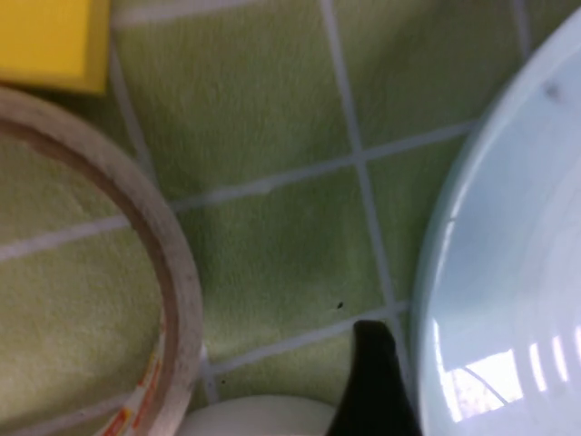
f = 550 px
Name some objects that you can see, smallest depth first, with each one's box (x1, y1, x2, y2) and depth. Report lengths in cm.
brown tape roll: [0, 87, 202, 436], 11.6 cm
white round object: [176, 395, 335, 436], 12.5 cm
white round object: [413, 12, 581, 436], 15.0 cm

